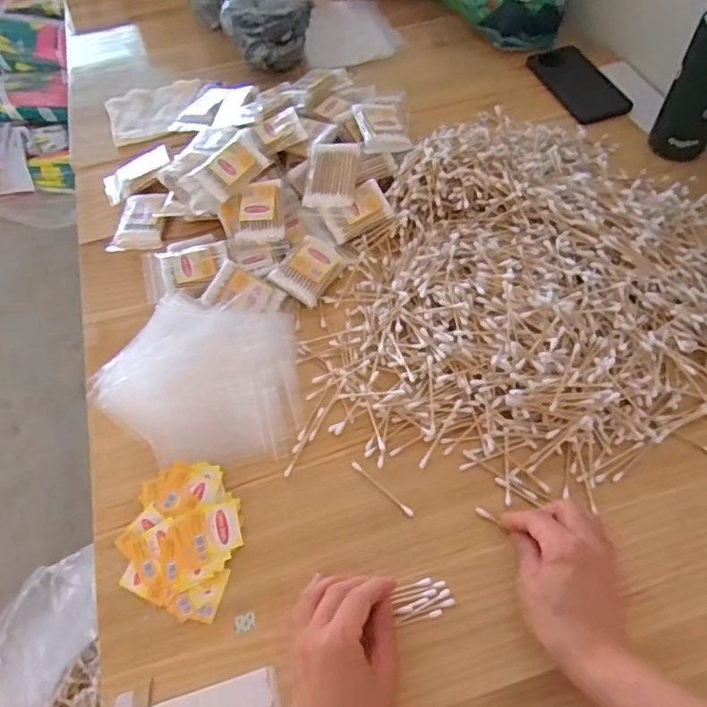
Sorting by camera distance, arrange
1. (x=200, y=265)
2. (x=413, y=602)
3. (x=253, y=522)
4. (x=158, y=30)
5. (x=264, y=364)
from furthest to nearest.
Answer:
(x=158, y=30), (x=200, y=265), (x=264, y=364), (x=253, y=522), (x=413, y=602)

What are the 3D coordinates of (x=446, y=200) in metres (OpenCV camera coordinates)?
(0.100, -0.166, 0.626)

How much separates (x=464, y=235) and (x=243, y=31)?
461 millimetres

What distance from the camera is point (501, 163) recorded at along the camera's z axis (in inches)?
24.45

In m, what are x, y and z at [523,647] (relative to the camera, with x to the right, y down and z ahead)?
(0.122, 0.212, 0.417)

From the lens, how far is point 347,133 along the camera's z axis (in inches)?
27.01

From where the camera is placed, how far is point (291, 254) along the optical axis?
2.018ft

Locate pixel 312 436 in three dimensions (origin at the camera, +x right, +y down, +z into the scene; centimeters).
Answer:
(-3.7, 7.5, 52.4)

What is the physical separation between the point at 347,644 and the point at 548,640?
5.18 inches

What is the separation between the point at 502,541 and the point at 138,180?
586 mm

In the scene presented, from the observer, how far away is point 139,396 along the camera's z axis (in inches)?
20.93

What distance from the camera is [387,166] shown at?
656 mm

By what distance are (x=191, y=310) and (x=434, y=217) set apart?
0.274 m

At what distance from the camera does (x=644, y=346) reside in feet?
1.667

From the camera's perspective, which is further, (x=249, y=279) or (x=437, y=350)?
(x=249, y=279)

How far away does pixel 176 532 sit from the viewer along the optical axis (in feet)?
1.574

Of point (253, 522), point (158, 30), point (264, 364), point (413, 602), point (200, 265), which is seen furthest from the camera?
point (158, 30)

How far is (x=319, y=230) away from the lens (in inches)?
25.11

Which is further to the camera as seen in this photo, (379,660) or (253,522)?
(253,522)

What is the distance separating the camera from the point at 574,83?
2.534ft

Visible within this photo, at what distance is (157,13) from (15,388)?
0.814 meters

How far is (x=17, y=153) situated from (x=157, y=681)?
4.795 ft

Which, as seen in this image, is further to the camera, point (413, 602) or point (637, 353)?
point (637, 353)
